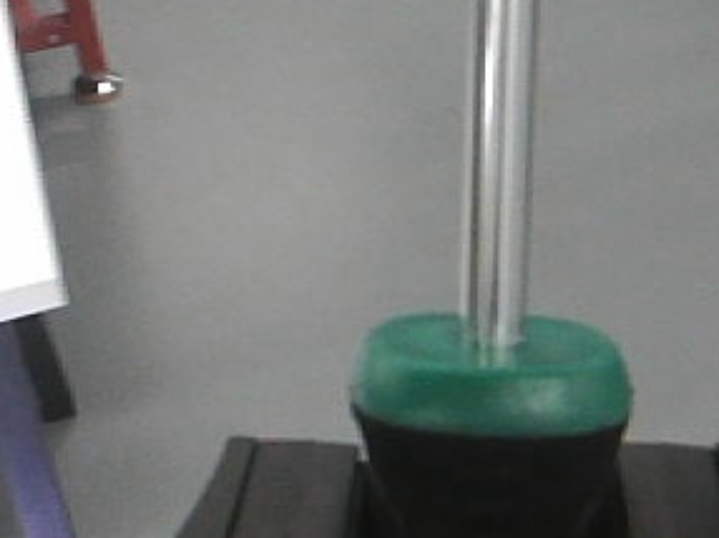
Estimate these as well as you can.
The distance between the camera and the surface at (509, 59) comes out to 0.11m.
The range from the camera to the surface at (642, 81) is 2.01m.
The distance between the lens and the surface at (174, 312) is 1.69m.
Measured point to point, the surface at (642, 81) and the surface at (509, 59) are 1.98m apart.
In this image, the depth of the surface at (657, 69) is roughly 2.04m.
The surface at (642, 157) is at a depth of 1.87m.
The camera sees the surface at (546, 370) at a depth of 0.11m.
